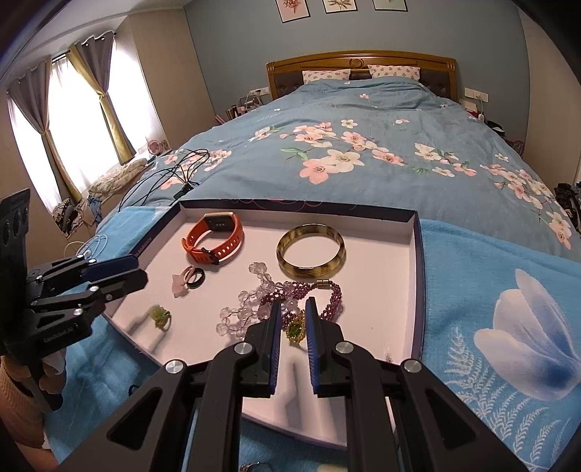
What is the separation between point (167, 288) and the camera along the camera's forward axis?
20.7 cm

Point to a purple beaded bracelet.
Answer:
(336, 289)

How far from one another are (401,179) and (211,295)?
39.0 cm

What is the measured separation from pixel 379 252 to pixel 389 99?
1443 mm

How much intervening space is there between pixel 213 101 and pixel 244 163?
8.497 ft

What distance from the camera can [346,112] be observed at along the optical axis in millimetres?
778

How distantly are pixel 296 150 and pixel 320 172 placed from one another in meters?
0.12

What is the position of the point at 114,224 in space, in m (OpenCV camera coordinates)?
(-0.383, -0.059, 0.369)

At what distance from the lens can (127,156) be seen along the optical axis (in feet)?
5.81

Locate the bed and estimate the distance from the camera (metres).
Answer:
(363, 119), 0.715 metres

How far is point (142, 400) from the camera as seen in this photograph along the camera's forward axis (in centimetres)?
4.6

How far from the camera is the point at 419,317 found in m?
0.12

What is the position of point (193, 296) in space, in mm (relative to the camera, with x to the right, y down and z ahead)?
(-92, 43, 194)

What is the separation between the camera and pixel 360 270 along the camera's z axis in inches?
7.07

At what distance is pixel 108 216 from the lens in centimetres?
78.7

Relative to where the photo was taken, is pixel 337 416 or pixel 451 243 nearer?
pixel 337 416

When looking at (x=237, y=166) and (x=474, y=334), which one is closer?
(x=474, y=334)

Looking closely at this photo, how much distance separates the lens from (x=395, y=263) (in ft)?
0.58

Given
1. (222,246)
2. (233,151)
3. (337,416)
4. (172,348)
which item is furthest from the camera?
(233,151)
